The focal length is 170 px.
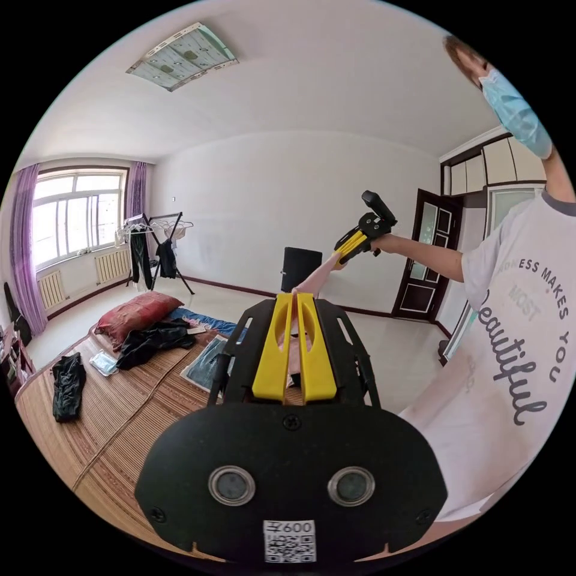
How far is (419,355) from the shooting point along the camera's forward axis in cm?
216.4

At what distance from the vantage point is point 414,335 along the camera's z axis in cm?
268.9

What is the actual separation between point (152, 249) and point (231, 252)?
5.329 ft

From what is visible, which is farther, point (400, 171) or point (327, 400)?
point (400, 171)

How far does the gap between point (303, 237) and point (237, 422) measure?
3062 millimetres

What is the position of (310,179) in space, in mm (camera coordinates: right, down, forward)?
(309, -1944, 2520)

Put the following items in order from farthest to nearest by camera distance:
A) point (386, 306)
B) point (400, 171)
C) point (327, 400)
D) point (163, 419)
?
point (386, 306), point (400, 171), point (163, 419), point (327, 400)

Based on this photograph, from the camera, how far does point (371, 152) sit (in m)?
2.118

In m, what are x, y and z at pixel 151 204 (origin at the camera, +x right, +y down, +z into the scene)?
(-3.700, -2.332, 3.154)

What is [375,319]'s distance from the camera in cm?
308.5

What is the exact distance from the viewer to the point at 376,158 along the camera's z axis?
7.053ft

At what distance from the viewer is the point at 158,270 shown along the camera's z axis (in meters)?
2.595

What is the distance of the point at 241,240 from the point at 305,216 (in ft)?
4.288

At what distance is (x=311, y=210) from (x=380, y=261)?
1569 mm

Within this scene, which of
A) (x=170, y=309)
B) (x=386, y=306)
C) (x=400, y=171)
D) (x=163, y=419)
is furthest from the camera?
(x=386, y=306)

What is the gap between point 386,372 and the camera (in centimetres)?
187.1

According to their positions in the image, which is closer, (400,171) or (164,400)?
(164,400)

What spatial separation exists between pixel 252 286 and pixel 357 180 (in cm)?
283.2

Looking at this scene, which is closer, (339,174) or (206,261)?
(339,174)

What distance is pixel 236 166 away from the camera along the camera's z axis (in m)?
2.593

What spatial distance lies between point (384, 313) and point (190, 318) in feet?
11.221

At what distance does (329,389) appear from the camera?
0.064 meters

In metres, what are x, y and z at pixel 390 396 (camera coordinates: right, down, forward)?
(1.106, 1.168, 1.507)
